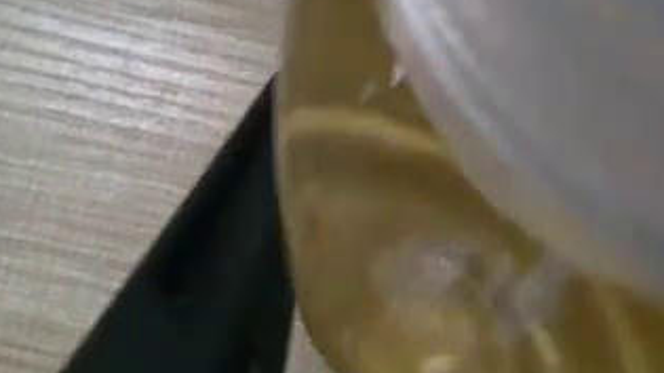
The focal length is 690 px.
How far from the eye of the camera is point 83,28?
0.221 meters

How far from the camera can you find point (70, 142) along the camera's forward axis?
0.215 metres

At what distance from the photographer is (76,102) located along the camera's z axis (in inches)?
8.53

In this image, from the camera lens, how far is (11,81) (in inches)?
8.69

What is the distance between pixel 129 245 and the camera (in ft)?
0.676

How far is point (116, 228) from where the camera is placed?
208mm

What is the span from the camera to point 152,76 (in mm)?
215

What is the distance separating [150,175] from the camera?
209 millimetres

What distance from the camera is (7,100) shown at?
220 millimetres
